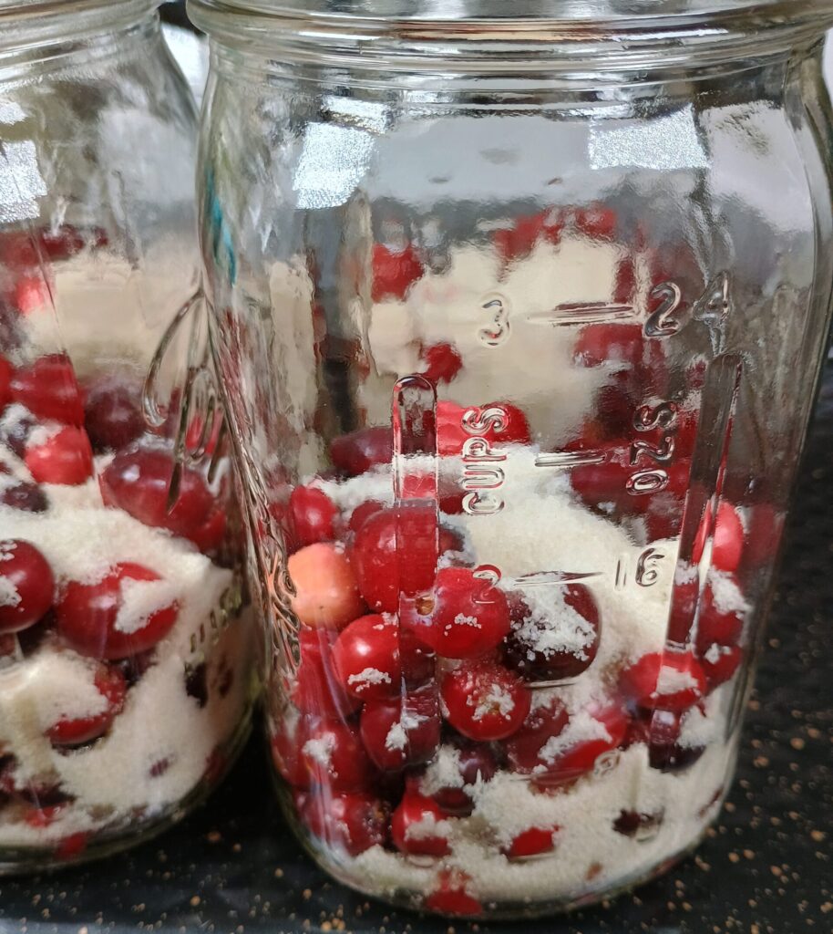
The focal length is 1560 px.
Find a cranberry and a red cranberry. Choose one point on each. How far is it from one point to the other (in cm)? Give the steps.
Cranberry: at (151, 495), depth ≈ 26.2 cm
Red cranberry: at (104, 616), depth ≈ 25.5 cm
Difference across the image ≈ 2.1 cm
Depth difference = 26.2 - 25.5 = 0.7 cm
Total distance = sqrt(difference across the image^2 + depth difference^2) = sqrt(2.1^2 + 0.7^2) = 2.2 cm
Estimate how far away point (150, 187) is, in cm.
26.0
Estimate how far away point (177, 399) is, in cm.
27.0
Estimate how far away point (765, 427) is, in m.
0.248
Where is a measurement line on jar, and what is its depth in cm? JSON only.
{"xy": [582, 314], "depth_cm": 23.1}
